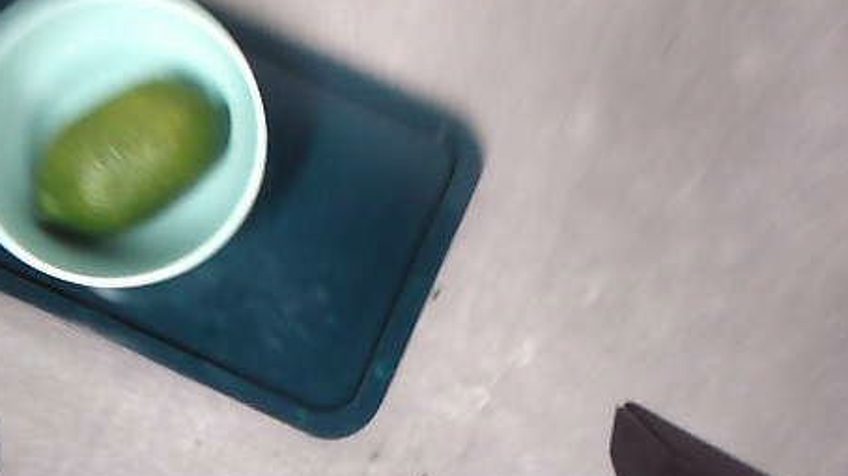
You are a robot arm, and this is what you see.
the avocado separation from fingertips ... 23.0 centimeters
